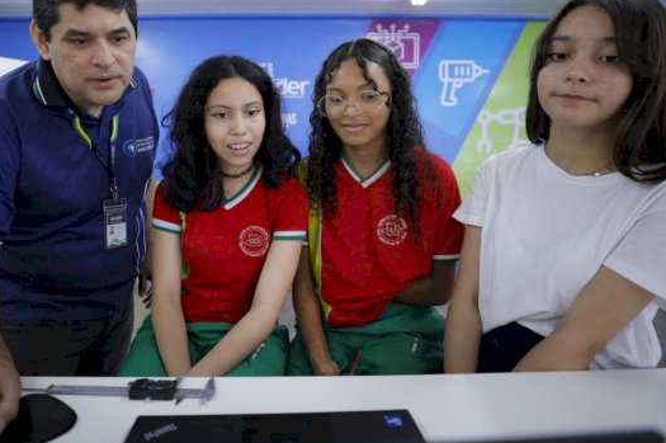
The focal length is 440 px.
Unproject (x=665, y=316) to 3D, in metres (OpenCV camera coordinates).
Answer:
(2.55, 0.72, 3.84)

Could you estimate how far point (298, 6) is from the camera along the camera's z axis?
4094 millimetres

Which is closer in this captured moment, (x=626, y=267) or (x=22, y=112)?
(x=626, y=267)

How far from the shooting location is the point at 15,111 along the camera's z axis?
1147mm

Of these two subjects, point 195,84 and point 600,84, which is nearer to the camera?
point 600,84

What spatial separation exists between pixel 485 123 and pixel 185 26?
320cm

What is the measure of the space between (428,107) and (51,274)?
4044mm

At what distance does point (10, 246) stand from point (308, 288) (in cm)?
93

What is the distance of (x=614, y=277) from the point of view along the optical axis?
0.96 m

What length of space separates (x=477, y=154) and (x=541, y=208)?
384 centimetres

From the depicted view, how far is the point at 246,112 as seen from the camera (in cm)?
127

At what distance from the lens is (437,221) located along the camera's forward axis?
1.42 m

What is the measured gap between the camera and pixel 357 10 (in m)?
4.27

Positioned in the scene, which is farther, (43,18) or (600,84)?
(43,18)

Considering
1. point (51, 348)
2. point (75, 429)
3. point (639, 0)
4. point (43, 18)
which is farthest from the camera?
point (51, 348)

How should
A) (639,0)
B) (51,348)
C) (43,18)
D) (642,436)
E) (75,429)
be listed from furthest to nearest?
(51,348) → (43,18) → (639,0) → (75,429) → (642,436)

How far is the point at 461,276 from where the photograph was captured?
1.20 m

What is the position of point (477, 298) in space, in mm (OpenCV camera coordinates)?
(359, 192, 1196)

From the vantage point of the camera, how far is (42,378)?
0.74 m

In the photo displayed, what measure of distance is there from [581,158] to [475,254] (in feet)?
1.07

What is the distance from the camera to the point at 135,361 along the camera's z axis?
1159 millimetres

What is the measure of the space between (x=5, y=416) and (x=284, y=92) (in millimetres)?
4183

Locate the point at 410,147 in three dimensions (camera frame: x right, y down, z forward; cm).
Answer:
(24, -24, 141)
